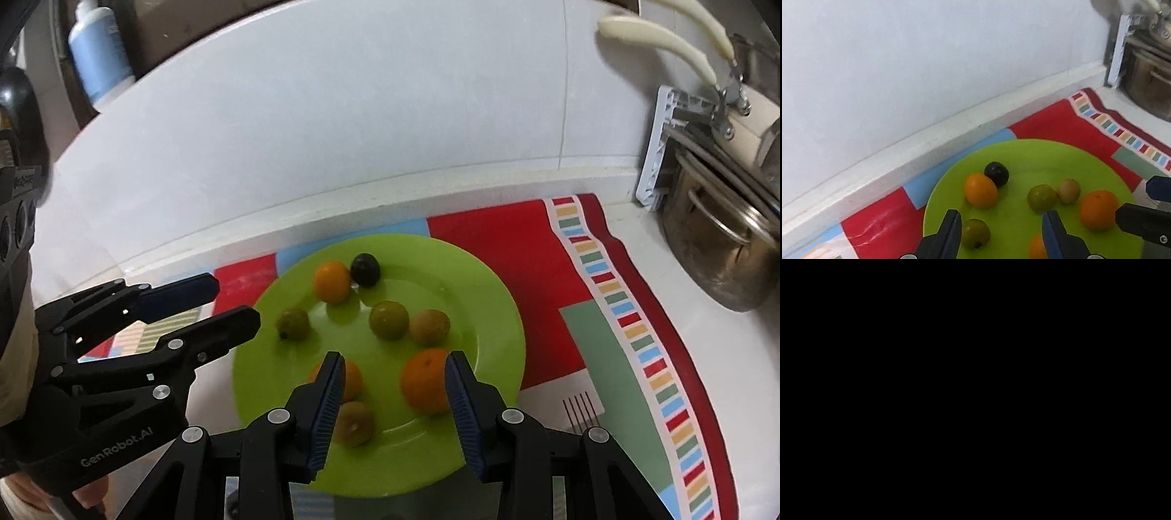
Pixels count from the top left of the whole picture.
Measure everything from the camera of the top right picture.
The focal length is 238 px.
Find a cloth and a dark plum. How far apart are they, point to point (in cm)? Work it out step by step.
Cloth: pixel (1101, 126), depth ≈ 35.7 cm
Dark plum: pixel (997, 174), depth ≈ 25.3 cm
Difference across the image ≈ 17.9 cm
Depth difference = 35.7 - 25.3 = 10.4 cm
Total distance = sqrt(difference across the image^2 + depth difference^2) = sqrt(17.9^2 + 10.4^2) = 20.7 cm
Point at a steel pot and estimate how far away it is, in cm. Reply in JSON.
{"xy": [1167, 91], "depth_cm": 34.2}
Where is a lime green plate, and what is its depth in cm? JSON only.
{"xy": [1089, 164], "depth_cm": 27.3}
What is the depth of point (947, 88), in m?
0.248
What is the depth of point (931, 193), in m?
0.249
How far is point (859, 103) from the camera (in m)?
0.188
